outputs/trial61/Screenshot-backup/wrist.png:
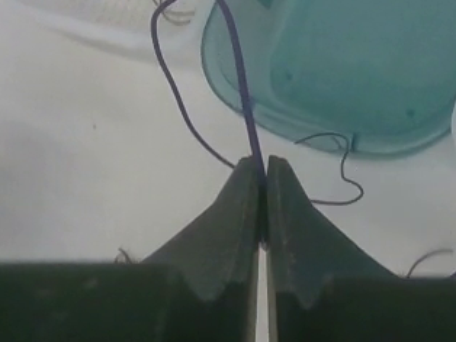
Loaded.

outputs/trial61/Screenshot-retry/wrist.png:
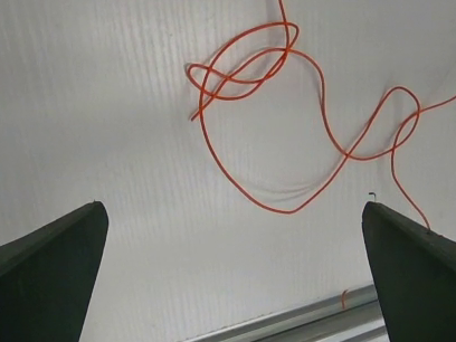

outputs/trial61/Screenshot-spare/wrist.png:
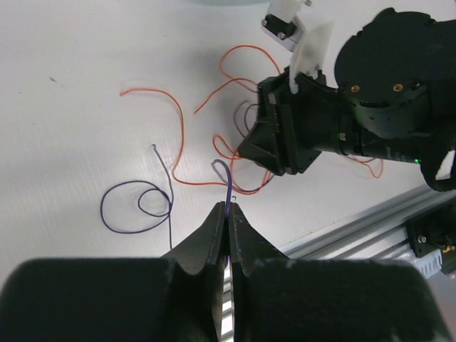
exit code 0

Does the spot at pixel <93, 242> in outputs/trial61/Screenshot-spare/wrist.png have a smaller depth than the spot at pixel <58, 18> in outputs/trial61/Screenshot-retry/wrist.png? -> no
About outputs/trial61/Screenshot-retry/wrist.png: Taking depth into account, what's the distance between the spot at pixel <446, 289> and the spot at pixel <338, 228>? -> 252 millimetres
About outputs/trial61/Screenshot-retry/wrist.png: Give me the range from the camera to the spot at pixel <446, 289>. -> 91 millimetres
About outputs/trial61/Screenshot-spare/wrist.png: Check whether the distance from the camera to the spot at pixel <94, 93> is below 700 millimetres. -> yes
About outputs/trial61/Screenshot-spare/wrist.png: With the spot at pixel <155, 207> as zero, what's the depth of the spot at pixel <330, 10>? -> 83 millimetres
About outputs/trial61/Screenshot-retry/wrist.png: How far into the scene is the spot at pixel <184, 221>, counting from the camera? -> 290 millimetres
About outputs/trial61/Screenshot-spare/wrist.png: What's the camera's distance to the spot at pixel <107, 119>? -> 316 millimetres
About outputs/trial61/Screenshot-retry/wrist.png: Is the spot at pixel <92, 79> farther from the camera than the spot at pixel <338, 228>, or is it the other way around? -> the spot at pixel <338, 228>
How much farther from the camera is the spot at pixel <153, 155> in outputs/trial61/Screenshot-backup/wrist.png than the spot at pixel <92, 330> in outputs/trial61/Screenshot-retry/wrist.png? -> 330 millimetres
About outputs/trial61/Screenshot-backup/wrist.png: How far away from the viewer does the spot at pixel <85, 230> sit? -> 628 millimetres
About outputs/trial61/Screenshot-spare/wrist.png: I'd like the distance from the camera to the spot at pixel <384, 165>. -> 462 millimetres
